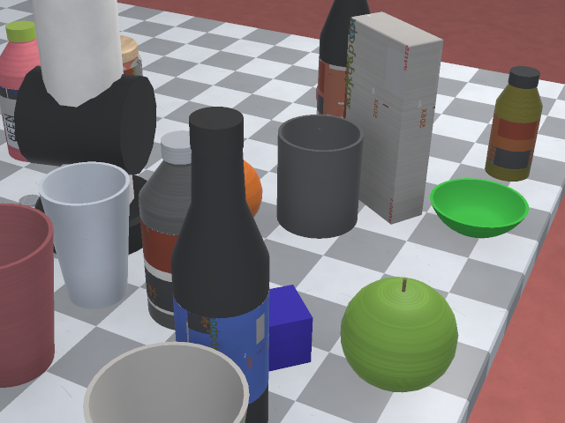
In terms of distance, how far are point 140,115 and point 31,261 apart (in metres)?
0.208

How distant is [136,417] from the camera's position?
0.491 meters

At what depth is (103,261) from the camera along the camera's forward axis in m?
0.640

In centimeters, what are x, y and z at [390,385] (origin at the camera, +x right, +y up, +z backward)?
(7.5, -12.1, -56.0)

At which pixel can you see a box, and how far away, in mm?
[392,109], 735 mm

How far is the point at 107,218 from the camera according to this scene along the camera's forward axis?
619 mm

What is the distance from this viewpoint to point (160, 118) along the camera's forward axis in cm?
98.7

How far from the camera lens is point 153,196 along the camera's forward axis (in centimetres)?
59.7

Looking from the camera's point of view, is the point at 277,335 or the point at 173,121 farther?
the point at 173,121

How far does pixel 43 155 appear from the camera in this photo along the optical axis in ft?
2.270

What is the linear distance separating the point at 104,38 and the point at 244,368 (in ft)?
0.998

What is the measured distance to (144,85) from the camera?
2.306ft

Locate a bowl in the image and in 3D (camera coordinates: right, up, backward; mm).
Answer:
(478,206), at (196, 5, -806)

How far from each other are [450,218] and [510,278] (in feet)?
0.251

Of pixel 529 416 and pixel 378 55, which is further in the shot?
pixel 529 416

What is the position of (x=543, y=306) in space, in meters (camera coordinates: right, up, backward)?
(0.545, -0.198, -1.689)

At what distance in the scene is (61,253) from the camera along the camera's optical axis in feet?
2.099

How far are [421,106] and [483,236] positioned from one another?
13.5 centimetres
